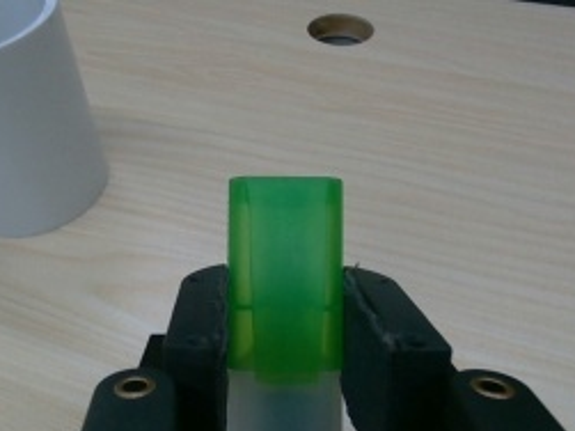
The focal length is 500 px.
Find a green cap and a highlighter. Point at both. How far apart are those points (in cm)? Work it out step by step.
Green cap: pixel (285, 209), depth ≈ 9.0 cm
Highlighter: pixel (285, 354), depth ≈ 9.0 cm
Offset across the image ≈ 2.6 cm
Depth offset = 9.0 - 9.0 = 0.0 cm
Total distance = sqrt(offset across the image^2 + depth offset^2) = sqrt(2.6^2 + 0.0^2) = 2.6 cm
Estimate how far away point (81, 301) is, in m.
0.232
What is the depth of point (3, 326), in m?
0.225
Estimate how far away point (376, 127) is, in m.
0.302
